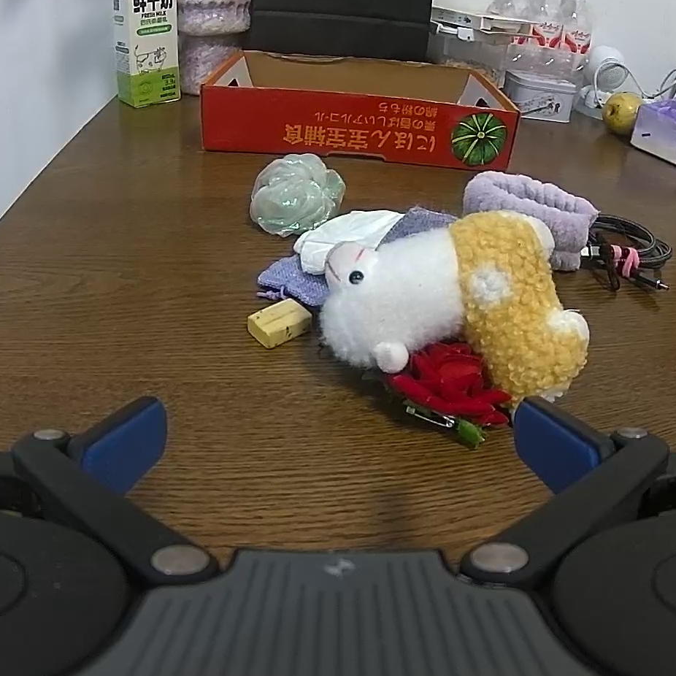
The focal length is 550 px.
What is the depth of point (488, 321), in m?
0.247
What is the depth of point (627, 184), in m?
0.586
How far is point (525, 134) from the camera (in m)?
0.707
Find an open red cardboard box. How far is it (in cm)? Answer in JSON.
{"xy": [360, 128], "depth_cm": 53.6}
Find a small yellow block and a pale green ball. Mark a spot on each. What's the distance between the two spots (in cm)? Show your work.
Small yellow block: at (279, 325), depth ≈ 30.1 cm
Pale green ball: at (298, 194), depth ≈ 38.5 cm
Difference across the image ≈ 8.4 cm
Depth difference = 38.5 - 30.1 = 8.4 cm
Total distance = √(difference across the image² + depth difference²) = √(8.4² + 8.4²) = 11.9 cm
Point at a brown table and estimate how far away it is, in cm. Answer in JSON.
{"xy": [90, 256], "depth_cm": 36.6}
